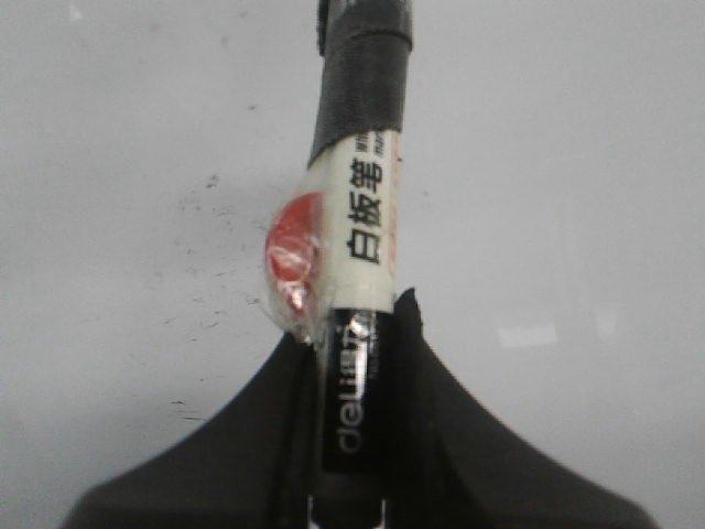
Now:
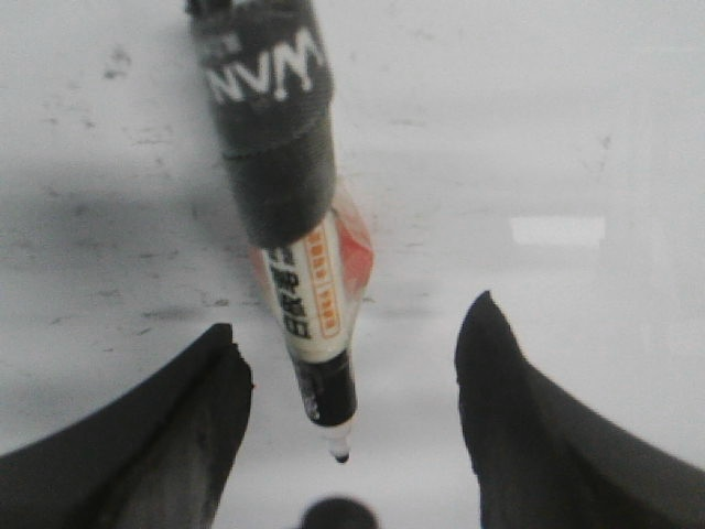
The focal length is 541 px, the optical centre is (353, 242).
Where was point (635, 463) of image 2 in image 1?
on the gripper
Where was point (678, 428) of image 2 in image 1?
[536, 370]
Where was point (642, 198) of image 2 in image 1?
[455, 219]
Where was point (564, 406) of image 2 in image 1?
on the gripper
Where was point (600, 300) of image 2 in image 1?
[456, 280]
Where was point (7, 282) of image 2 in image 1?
[145, 297]
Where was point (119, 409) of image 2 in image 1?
on the gripper
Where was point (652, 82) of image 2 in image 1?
[437, 165]
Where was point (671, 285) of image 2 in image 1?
[488, 267]
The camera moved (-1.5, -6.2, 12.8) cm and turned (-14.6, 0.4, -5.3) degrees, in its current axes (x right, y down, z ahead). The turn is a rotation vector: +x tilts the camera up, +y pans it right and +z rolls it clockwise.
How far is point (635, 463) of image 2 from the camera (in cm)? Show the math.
In image 1: it moves with the camera, so can't triangulate
Estimated depth ≈ 6.6 cm
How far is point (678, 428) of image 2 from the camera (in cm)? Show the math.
In image 1: (536, 370)
Lens distortion: small
Without the rotation = (536, 370) rotated by (14.6, -0.4, 5.3) degrees = (520, 245)
Parallax in y = 245 − 428 = -183 px
Pixels from centre = 245 − 242 = 3 px
Depth = (focal length × move down − pixels from centre × move ahead) ÷ parallax = (541 × (-6.2) − 3 × 12.8) ÷ (-183) = (-3354.2 − 38.4) ÷ (-183) = -3392.6 ÷ (-183) = 18.5 cm
